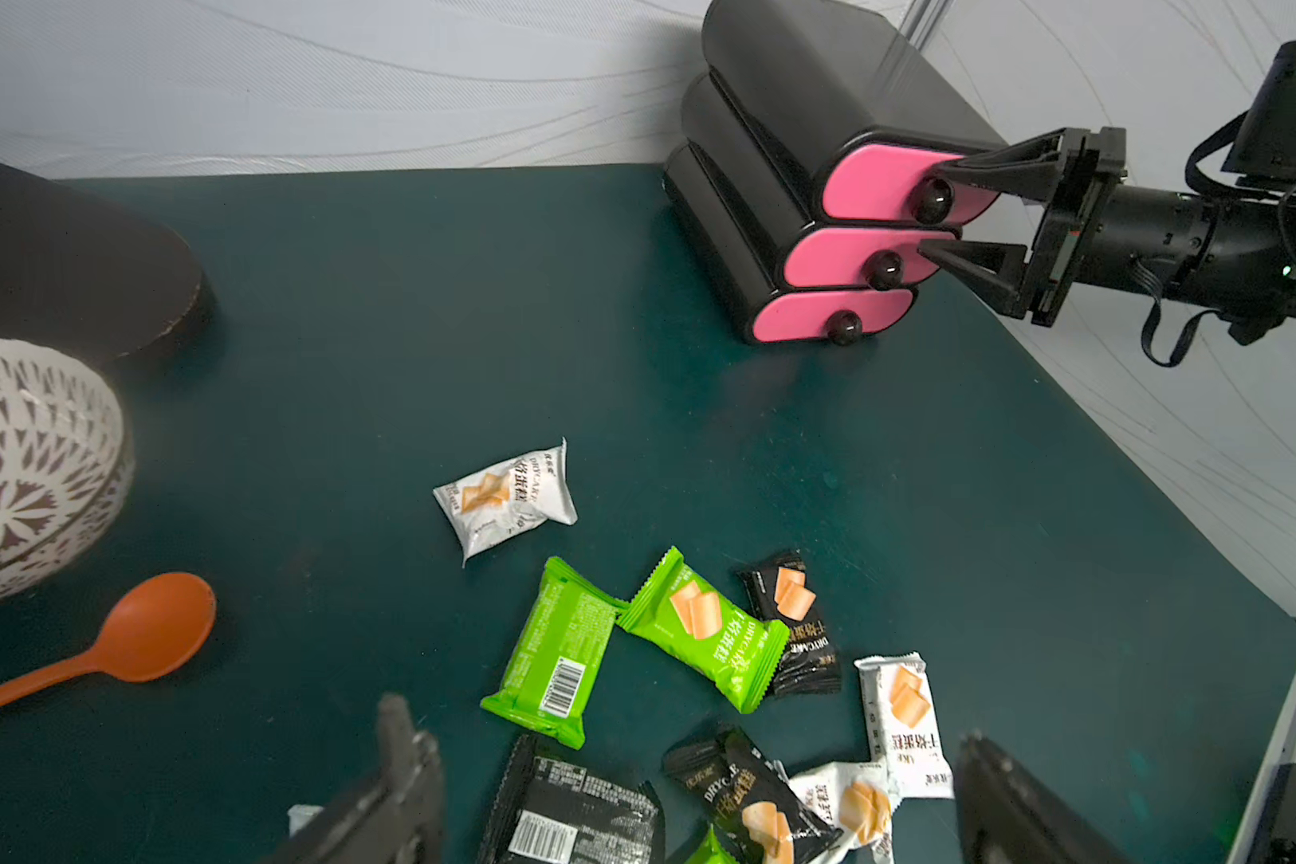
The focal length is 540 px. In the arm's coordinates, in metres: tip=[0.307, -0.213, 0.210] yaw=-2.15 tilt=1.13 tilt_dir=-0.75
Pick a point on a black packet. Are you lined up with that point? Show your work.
Black packet: pixel (574, 828)
Where the gripper would land if lowered vertically: (567, 836)
Gap right in the image ≈ 0.003 m
Gap up in the image ≈ 0.003 m
Image right, in the arm's axes = (cos(yaw), sin(yaw)) = (cos(-2.15), sin(-2.15)) = (-0.547, -0.837)
Image up, in the arm's axes = (-sin(yaw), cos(yaw)) = (0.837, -0.547)
Move = gap right · image right + gap up · image up = 0.003 · (-0.547, -0.837) + 0.003 · (0.837, -0.547) = (0.001, -0.004) m
Target = tip + move = (0.307, -0.213) + (0.001, -0.004) = (0.308, -0.217) m
Length of the move = √(0.001² + (-0.004)²) = 0.004 m
Lined up (within 0.02 m)? 0.004 < 0.02, so yes
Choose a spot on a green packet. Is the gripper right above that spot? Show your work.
Green packet: pixel (552, 665)
Where the gripper would land if lowered vertically: (567, 836)
Gap right in the image ≈ -0.016 m
Gap up in the image ≈ 0.068 m
Image right, in the arm's axes = (cos(yaw), sin(yaw)) = (cos(-2.15), sin(-2.15)) = (-0.547, -0.837)
Image up, in the arm's axes = (-sin(yaw), cos(yaw)) = (0.837, -0.547)
Move = gap right · image right + gap up · image up = -0.016 · (-0.547, -0.837) + 0.068 · (0.837, -0.547) = (0.066, -0.024) m
Target = tip + move = (0.307, -0.213) + (0.066, -0.024) = (0.373, -0.237) m
Length of the move = √(0.066² + (-0.024)²) = 0.070 m
Lined up (within 0.02 m)? 0.070 ≥ 0.02, so no
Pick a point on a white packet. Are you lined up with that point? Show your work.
White packet: pixel (504, 500)
Where the gripper would land if lowered vertically: (567, 836)
Gap right in the image ≈ -0.055 m
Gap up in the image ≈ 0.148 m
Image right, in the arm's axes = (cos(yaw), sin(yaw)) = (cos(-2.15), sin(-2.15)) = (-0.547, -0.837)
Image up, in the arm's axes = (-sin(yaw), cos(yaw)) = (0.837, -0.547)
Move = gap right · image right + gap up · image up = -0.055 · (-0.547, -0.837) + 0.148 · (0.837, -0.547) = (0.154, -0.035) m
Target = tip + move = (0.307, -0.213) + (0.154, -0.035) = (0.461, -0.248) m
Length of the move = √(0.154² + (-0.035)²) = 0.158 m
Lined up (within 0.02 m)? 0.158 ≥ 0.02, so no
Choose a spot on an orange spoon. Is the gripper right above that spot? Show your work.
Orange spoon: pixel (154, 632)
Where the gripper would land if lowered vertically: (567, 836)
Gap right in the image ≈ -0.181 m
Gap up in the image ≈ 0.066 m
Image right, in the arm's axes = (cos(yaw), sin(yaw)) = (cos(-2.15), sin(-2.15)) = (-0.547, -0.837)
Image up, in the arm's axes = (-sin(yaw), cos(yaw)) = (0.837, -0.547)
Move = gap right · image right + gap up · image up = -0.181 · (-0.547, -0.837) + 0.066 · (0.837, -0.547) = (0.154, 0.115) m
Target = tip + move = (0.307, -0.213) + (0.154, 0.115) = (0.461, -0.098) m
Length of the move = √(0.154² + 0.115²) = 0.192 m
Lined up (within 0.02 m)? 0.192 ≥ 0.02, so no
